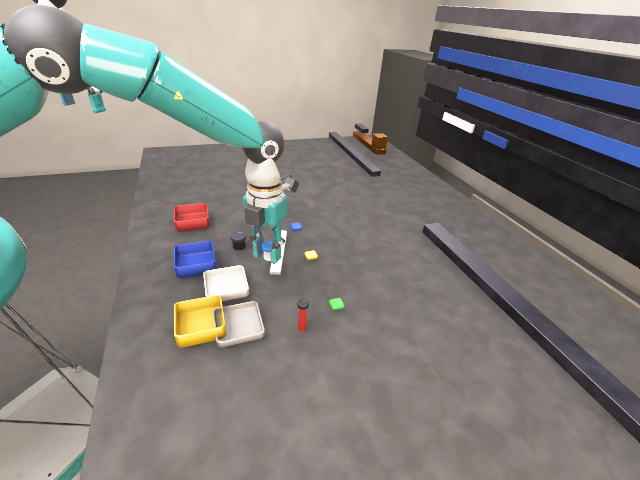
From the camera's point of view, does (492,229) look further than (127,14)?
No

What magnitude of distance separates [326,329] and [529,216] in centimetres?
260.8

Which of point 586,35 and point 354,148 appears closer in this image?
point 586,35

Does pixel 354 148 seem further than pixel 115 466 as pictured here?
Yes

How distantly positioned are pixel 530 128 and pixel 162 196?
1.299 meters

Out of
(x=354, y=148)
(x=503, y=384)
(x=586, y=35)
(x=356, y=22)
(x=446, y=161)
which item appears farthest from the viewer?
(x=446, y=161)

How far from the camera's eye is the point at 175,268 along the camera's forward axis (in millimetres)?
768

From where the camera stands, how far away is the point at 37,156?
2820 millimetres

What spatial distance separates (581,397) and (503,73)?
44.23 inches

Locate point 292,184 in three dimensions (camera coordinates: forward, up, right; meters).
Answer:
(0.703, 0.114, -0.056)

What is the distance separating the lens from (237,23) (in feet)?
9.060

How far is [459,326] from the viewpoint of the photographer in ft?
2.361

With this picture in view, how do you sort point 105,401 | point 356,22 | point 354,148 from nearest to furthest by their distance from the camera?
point 105,401 → point 354,148 → point 356,22

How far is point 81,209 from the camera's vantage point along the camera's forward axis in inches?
98.29

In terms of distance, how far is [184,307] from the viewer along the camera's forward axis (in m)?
0.690

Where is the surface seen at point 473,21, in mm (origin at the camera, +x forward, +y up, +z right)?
(1364, 871, 612)

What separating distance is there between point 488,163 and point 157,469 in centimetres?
148.3

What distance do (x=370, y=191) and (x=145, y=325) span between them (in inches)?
32.58

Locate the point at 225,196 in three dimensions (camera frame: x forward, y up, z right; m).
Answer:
(1.125, 0.143, -0.311)

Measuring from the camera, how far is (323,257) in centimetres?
88.7

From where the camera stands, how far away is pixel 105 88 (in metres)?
0.426

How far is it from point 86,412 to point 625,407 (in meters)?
1.389

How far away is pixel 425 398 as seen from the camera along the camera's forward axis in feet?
1.910
